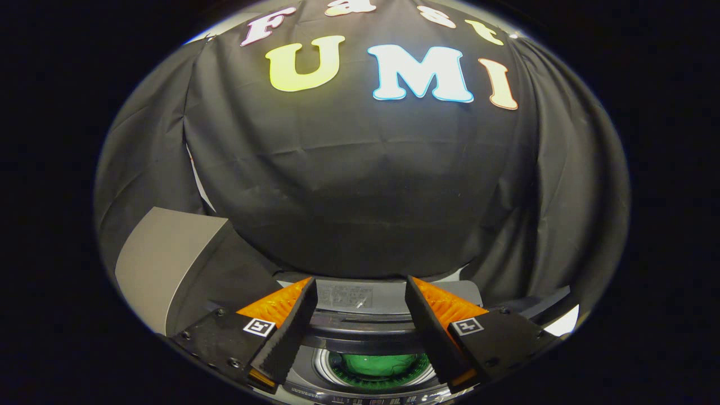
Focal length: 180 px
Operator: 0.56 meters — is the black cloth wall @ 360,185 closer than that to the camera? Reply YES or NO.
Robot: NO
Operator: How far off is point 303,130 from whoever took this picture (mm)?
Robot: 599 millimeters
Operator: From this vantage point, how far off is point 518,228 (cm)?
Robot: 67.3 centimeters
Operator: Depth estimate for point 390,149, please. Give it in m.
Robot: 0.616 meters
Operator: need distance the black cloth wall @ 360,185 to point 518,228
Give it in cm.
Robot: 81.1 centimeters
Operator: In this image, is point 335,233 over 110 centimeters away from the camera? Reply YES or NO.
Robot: NO
